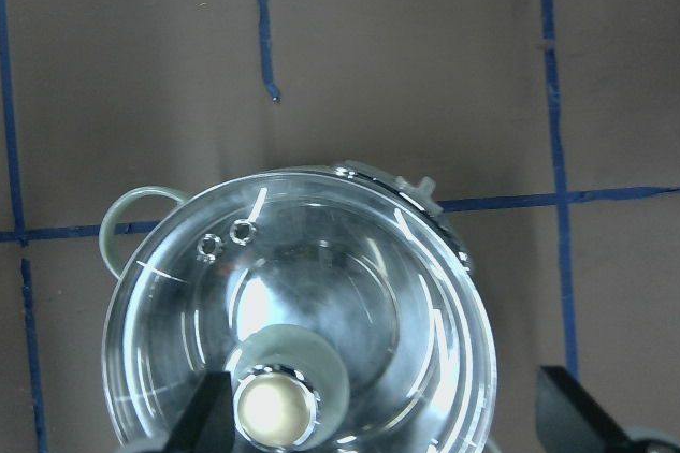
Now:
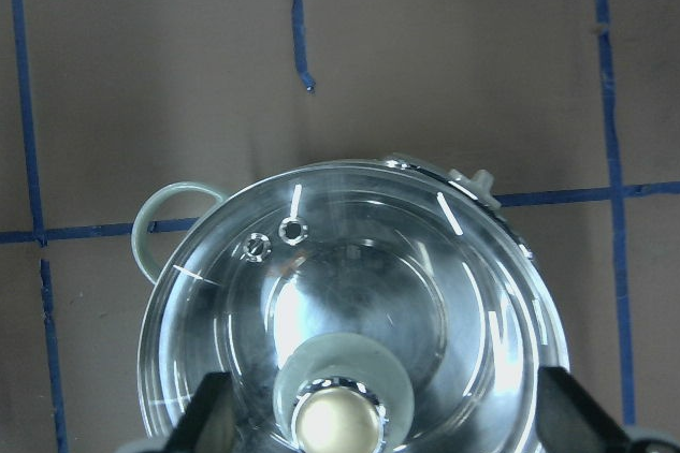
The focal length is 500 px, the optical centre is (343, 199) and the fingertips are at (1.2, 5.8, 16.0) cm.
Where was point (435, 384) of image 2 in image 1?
[388, 377]
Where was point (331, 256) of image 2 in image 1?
[290, 256]
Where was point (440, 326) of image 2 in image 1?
[393, 323]
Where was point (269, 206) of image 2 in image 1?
[224, 209]
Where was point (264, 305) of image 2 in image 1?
[229, 301]
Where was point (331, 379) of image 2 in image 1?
[272, 365]
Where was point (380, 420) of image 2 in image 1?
[313, 403]
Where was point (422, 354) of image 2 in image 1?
[376, 349]
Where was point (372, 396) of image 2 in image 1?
[307, 383]
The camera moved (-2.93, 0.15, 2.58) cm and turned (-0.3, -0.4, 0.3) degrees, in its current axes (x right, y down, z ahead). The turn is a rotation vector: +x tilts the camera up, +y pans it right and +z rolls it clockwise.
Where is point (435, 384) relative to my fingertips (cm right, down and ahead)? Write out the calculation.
In image 1: (388, 377)
Lens distortion: small
Corrected for the turn = (388, 377) rotated by (0.3, 0.4, -0.3) degrees = (392, 374)
Shift in x = 392 - 435 = -43 px
Pixels from centre = 392 - 343 = 49 px
Depth = (focal length * move right - pixels from centre * move ahead) / shift = (500 * (-2.93) - 49 * 2.58) / (-43) = (-1465 - 126.42) / (-43) = -1591.42 / (-43) = 37.0 cm
Right of the camera = (x - centre x) * depth / focal length = (435 - 343) * 37.0 / 500 = 6.8 cm
Down from the camera = (y - centre y) * depth / focal length = (384 - 199) * 37.0 / 500 = 13.7 cm
From the fingertips = (right, down, depth) - fingertips = (6.8, 13.7, 37.0) - (1.2, 5.8, 16.0) = (5.6, 7.9, 21.0) cm
Between the fingers? no
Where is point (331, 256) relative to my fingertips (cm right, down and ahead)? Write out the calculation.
In image 1: (290, 256)
Lens distortion: small
Corrected for the turn = (290, 256) rotated by (0.3, 0.4, -0.3) degrees = (294, 254)
Shift in x = 294 - 331 = -37 px
Pixels from centre = 294 - 343 = -49 px
Depth = (focal length * move right - pixels from centre * move ahead) / shift = (500 * (-2.93) - (-49) * 2.58) / (-37) = (-1465 - (-126.42)) / (-37) = -1338.58 / (-37) = 36.2 cm
Right of the camera = (x - centre x) * depth / focal length = (331 - 343) * 36.2 / 500 = -0.9 cm
Down from the camera = (y - centre y) * depth / focal length = (256 - 199) * 36.2 / 500 = 4.1 cm
From the fingertips = (right, down, depth) - fingertips = (-0.9, 4.1, 36.2) - (1.2, 5.8, 16.0) = (-2.1, -1.7, 20.2) cm
Between the fingers? no
